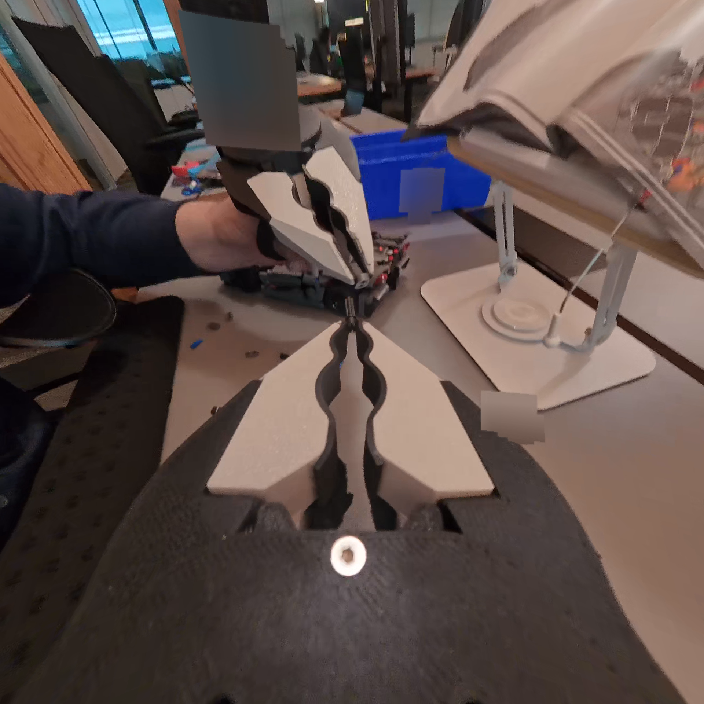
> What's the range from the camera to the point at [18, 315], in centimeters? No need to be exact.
30cm.
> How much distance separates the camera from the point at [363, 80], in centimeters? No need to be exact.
352cm.
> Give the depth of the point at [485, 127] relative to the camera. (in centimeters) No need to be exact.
27cm.
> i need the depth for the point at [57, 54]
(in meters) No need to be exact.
0.93m.
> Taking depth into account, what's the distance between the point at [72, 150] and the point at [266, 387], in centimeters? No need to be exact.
494cm.
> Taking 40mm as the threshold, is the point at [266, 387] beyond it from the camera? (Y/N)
Y.
